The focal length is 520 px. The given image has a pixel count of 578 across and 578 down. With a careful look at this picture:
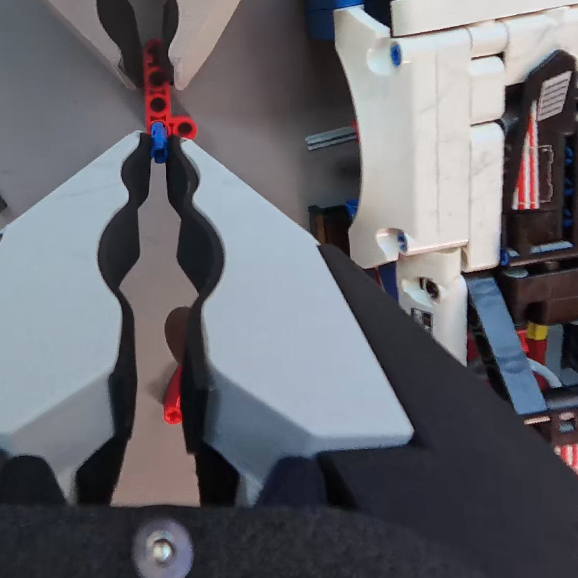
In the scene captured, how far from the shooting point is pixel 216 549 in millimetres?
55

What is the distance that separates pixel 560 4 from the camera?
124mm

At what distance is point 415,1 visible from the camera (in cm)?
11.5

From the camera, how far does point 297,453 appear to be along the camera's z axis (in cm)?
7.1

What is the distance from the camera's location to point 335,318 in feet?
0.280

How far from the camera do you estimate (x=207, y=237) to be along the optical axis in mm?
98

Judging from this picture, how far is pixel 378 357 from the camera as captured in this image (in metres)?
0.081

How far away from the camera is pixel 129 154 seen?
0.111 metres

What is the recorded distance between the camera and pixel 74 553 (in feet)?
0.169
